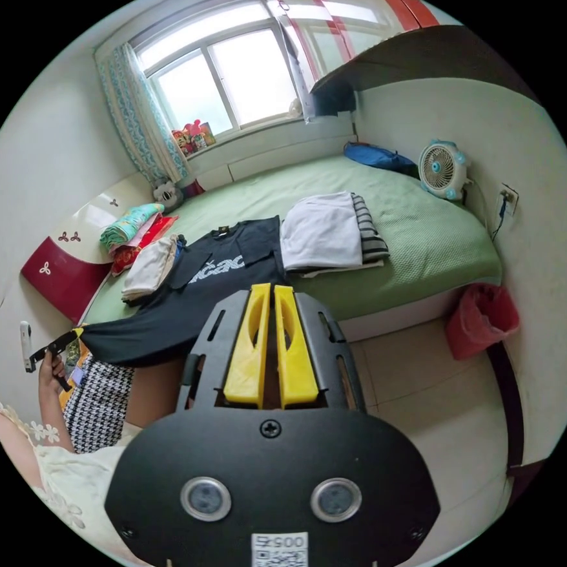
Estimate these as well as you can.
Query: Need depth of the spot at pixel <285, 219> from the camera.
(A) 0.661m
(B) 1.109m
Result: A
Query: How distant is the spot at pixel <222, 219> from the spot at pixel <156, 273>?
(A) 0.272m
(B) 0.891m
(C) 0.150m
(D) 0.492m
Result: D
Query: Depth check: which is nearer the camera, the spot at pixel <239, 181> or the spot at pixel <281, 444>?
(A) the spot at pixel <239, 181>
(B) the spot at pixel <281, 444>
Result: B
Query: The spot at pixel <177, 164> — depth?
(A) 0.454m
(B) 1.457m
(C) 0.813m
Result: B
Query: Compute the depth of the spot at pixel <222, 219> in camera coordinates.
(A) 0.993m
(B) 1.585m
Result: A
Query: From this vantage point, how far off is the spot at pixel <219, 191>?
(A) 2.619m
(B) 4.306m
(C) 1.594m
(D) 7.078m
Result: C
Query: Distance from camera to the spot at pixel <156, 273>: does it exceed 1m?
(A) Yes
(B) No
Result: B
